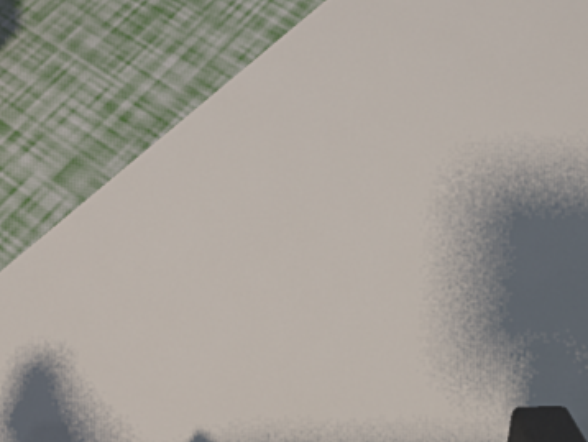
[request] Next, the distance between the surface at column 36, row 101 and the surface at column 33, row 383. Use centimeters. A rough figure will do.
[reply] It's about 7 centimeters.
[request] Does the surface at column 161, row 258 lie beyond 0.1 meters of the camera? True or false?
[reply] true
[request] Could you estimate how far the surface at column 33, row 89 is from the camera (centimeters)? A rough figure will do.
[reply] I'd say 21 centimeters.
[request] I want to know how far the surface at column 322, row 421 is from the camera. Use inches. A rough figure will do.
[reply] 7 inches from the camera.
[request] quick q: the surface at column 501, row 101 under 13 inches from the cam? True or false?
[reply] true
